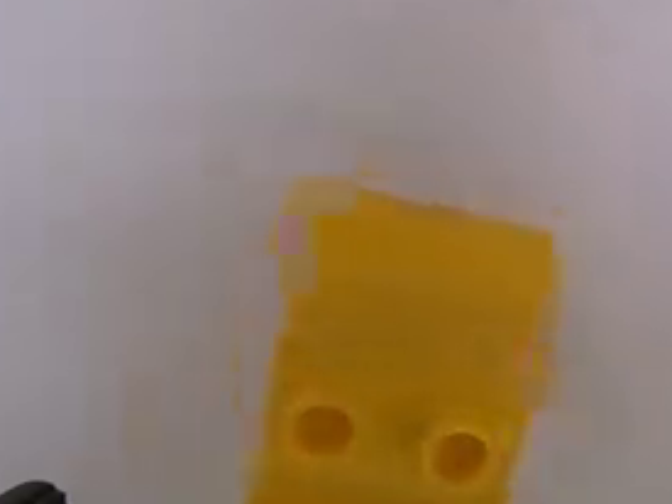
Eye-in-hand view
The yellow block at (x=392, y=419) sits 4 inches from the camera.
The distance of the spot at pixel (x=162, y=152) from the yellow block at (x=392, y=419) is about 2 inches.
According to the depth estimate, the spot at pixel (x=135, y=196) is 5 inches from the camera.
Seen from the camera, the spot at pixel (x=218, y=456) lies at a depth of 5 inches.
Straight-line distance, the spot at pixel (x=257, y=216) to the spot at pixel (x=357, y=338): 1 inch.
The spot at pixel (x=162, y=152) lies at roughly 5 inches from the camera.
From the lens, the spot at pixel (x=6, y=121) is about 5 inches away.
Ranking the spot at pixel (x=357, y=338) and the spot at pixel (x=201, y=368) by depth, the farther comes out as the spot at pixel (x=201, y=368).
